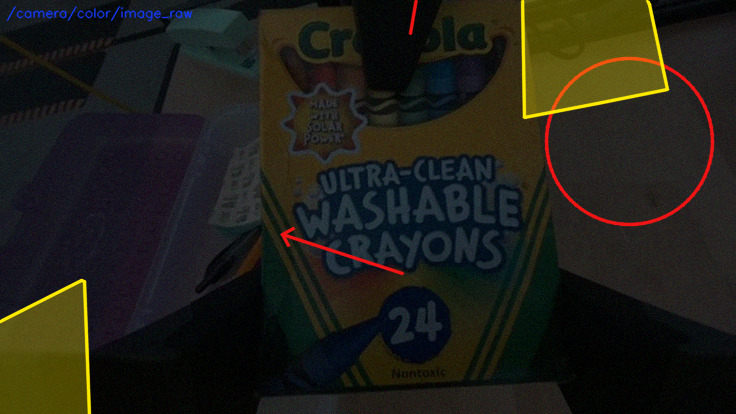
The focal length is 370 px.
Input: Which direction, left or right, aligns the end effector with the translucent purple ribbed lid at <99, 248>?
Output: Left
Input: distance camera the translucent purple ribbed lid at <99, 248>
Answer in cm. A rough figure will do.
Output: 29 centimeters
